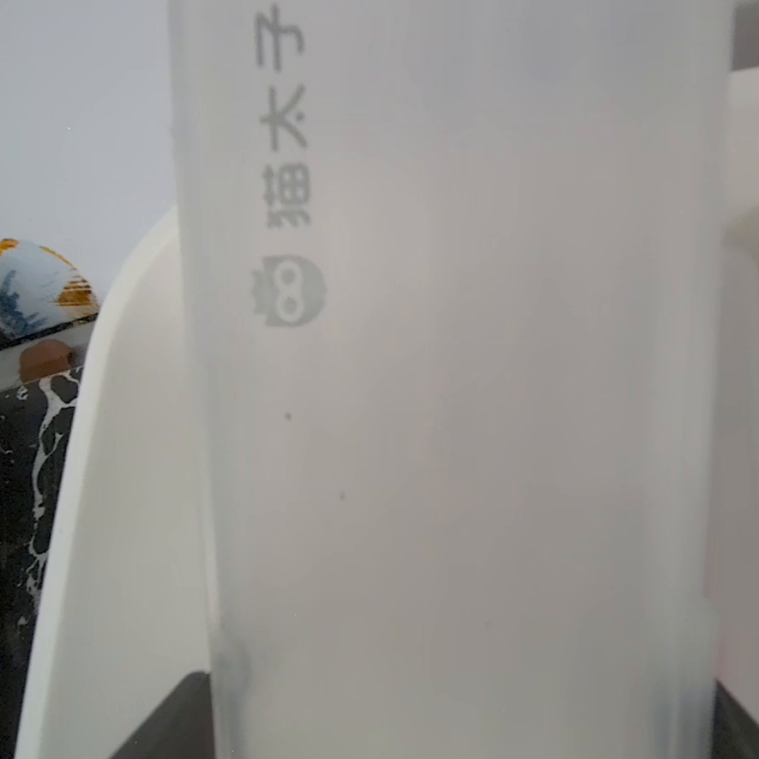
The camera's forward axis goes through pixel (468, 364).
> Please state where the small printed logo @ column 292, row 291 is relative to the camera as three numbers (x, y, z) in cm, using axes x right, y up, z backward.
(-2.5, 1.1, -8.9)
